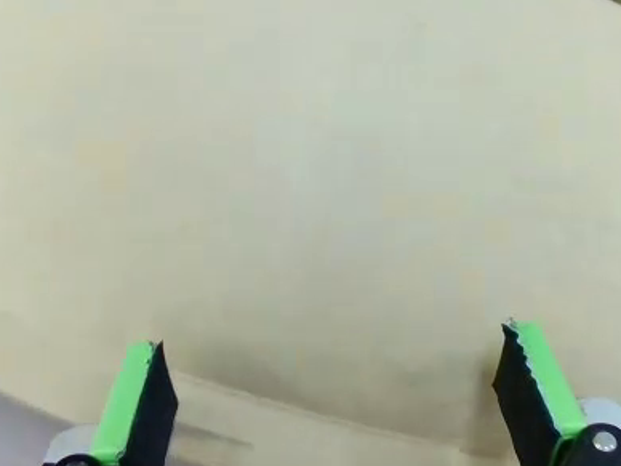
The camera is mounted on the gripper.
Q: What's the distance from my viewpoint to point (88,80)? Reply in plain English.
A: Close to 16.4 centimeters.
Q: What distance separates point (332,380) from point (428,413)? Reply in plain English.
A: ~2.9 centimeters
Q: Quick check: how far is point (264,458) from point (85,337)? Reply in plain English.
A: Close to 6.0 centimeters.
Q: How far is point (322,298) from me, looking through this camera? Reply in plain English.
A: About 15.8 centimeters.
Q: does the camera sit more than 10 centimeters from point (428,413)
Yes or no?
A: yes
Q: Distance from camera to point (264,458): does it exceed 9 centimeters? Yes or no?
A: yes
Q: Under 9 centimeters from the camera, point (592,108)? Yes or no?
A: no
Q: How far does the camera sit from point (332,380)? Reply in plain English.
A: The depth is 15.6 centimeters.
